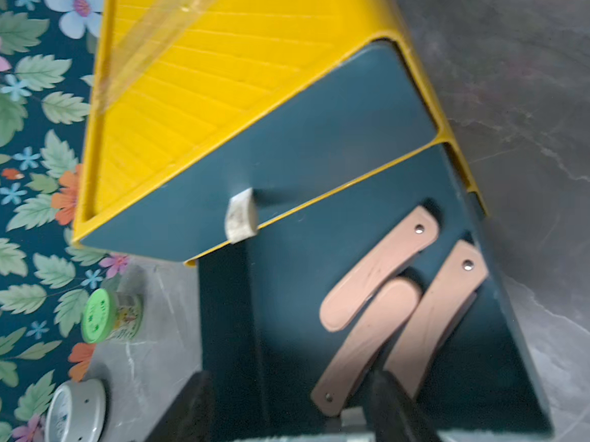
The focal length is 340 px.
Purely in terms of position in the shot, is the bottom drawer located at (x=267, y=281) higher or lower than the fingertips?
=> higher
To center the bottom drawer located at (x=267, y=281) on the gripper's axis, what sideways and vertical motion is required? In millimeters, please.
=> left: 11 millimeters, down: 91 millimeters
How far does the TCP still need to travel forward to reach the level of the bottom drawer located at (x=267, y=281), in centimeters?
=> approximately 15.4 centimeters
